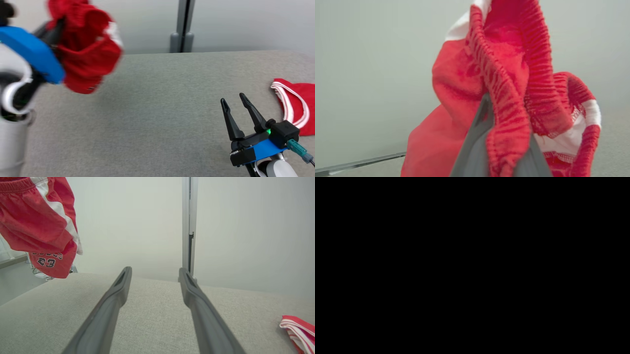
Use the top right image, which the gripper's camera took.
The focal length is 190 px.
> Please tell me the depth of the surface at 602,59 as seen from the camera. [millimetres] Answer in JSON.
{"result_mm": 757}
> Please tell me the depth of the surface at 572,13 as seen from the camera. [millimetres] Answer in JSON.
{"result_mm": 613}
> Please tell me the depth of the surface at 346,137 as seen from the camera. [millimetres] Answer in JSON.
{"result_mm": 752}
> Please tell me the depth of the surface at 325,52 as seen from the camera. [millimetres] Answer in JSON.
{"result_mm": 569}
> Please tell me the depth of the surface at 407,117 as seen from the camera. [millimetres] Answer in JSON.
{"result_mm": 745}
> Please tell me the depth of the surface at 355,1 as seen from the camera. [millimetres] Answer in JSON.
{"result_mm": 506}
